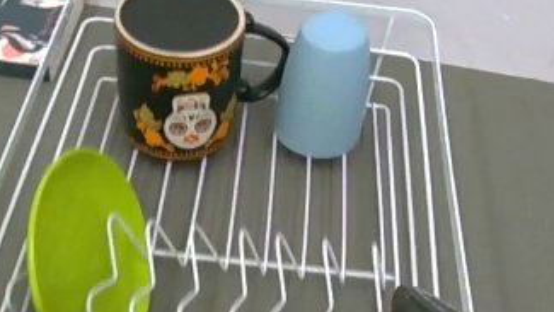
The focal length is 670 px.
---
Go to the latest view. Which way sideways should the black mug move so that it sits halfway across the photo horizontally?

right

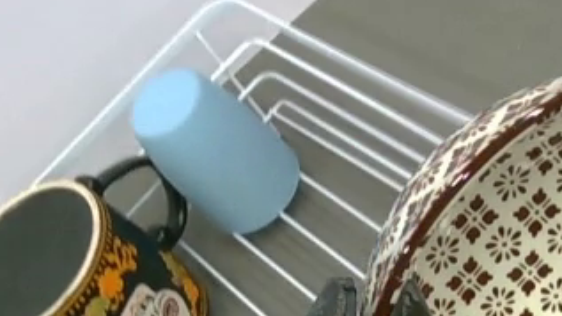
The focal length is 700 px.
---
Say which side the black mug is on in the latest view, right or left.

left

